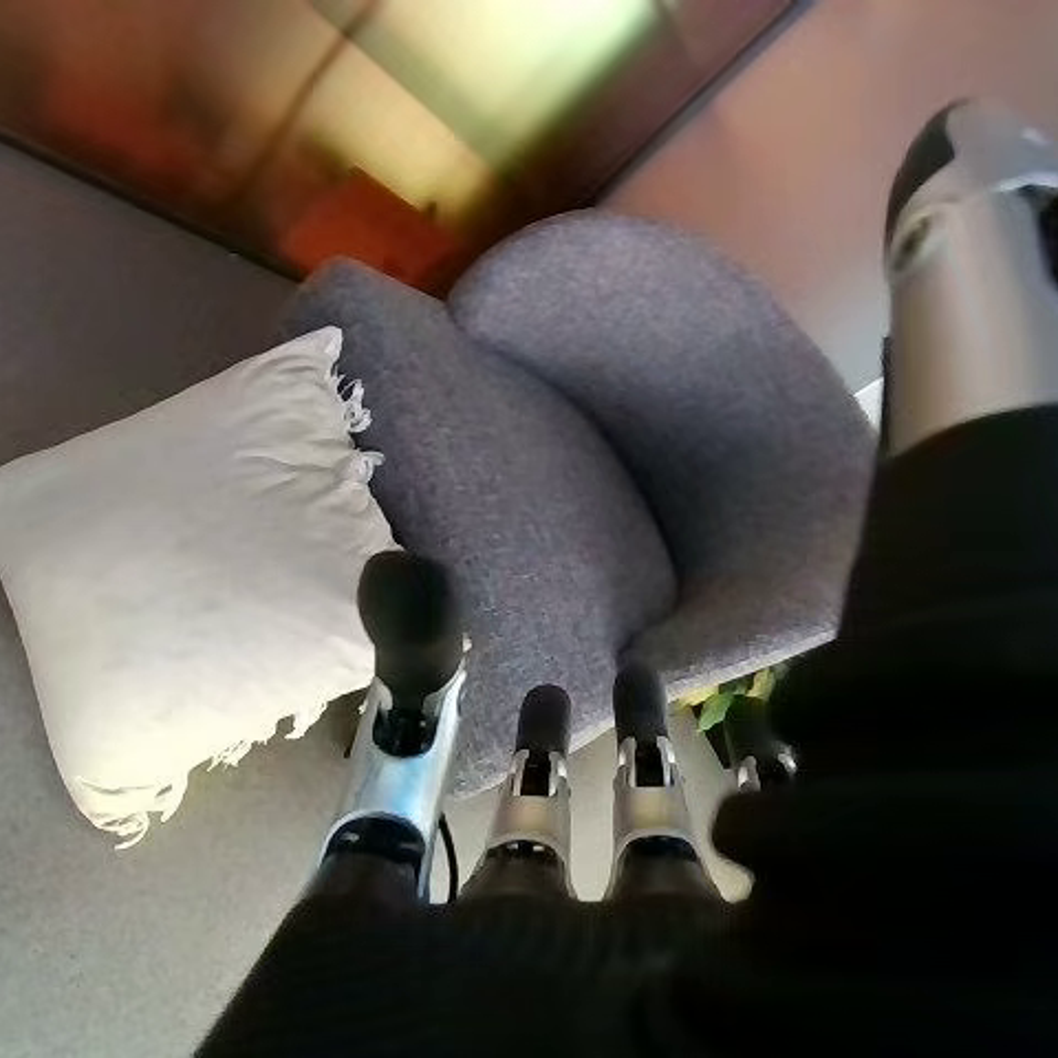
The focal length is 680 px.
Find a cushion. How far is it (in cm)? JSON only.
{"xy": [188, 578], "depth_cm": 60.3}
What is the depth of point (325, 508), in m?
0.633
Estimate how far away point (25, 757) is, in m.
0.624
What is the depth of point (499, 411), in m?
0.870
